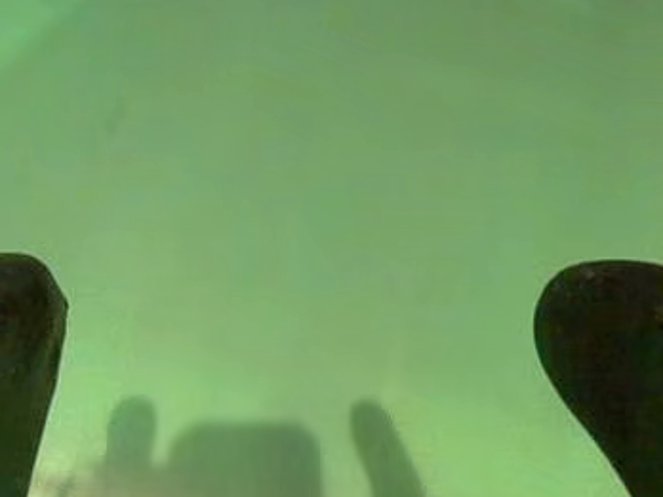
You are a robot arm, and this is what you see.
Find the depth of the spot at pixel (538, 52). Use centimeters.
Its depth is about 38.9 cm.
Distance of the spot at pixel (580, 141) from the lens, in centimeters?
Maybe 35.4 cm.
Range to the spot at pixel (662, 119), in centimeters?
Depth: 37.1 cm.
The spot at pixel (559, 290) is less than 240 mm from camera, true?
Yes.
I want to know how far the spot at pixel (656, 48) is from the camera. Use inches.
15.9 in.
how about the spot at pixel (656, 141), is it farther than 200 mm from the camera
Yes.
